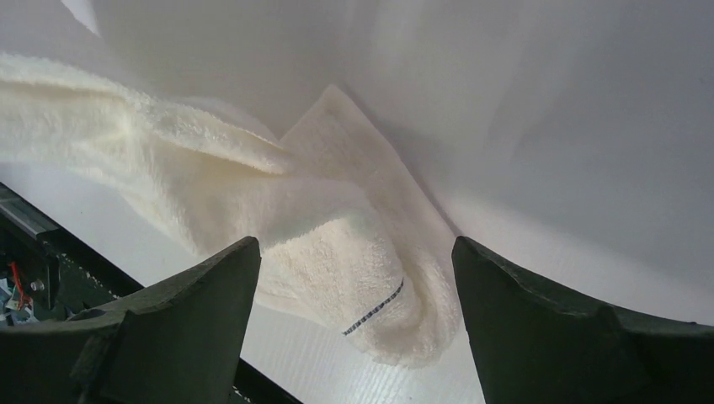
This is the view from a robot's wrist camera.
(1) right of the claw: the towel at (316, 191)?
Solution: No
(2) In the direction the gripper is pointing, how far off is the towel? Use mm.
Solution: ~45 millimetres
